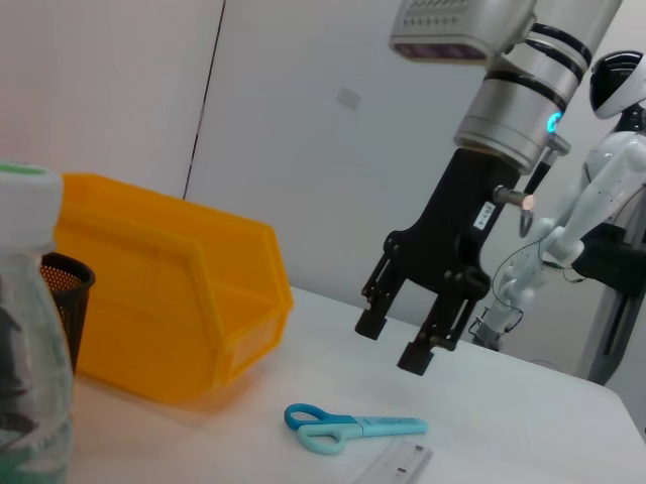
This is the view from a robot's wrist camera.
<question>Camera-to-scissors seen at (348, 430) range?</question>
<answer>17 inches</answer>
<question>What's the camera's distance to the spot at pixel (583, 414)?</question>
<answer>24 inches</answer>
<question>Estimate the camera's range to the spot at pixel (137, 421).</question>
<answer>15 inches</answer>
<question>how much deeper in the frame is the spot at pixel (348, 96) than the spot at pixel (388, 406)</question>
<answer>11 inches</answer>
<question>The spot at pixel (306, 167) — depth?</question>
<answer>32 inches</answer>
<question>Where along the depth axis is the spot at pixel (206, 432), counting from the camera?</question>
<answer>16 inches</answer>
